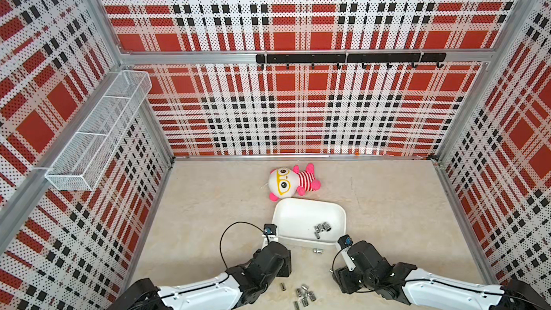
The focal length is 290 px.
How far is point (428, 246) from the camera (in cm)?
97.3
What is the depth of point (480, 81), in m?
0.971
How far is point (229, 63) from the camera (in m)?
0.958
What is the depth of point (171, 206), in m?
1.083
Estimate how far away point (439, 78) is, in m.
1.003
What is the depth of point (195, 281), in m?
0.553
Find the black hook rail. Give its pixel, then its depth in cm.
(286, 59), 89.8 cm
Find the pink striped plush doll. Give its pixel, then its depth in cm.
(283, 182), 105.3 cm
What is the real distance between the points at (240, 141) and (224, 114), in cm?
15.8
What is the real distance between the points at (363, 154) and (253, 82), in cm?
57.0
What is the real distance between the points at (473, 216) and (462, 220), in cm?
3.8
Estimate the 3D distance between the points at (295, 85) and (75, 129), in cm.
66.7
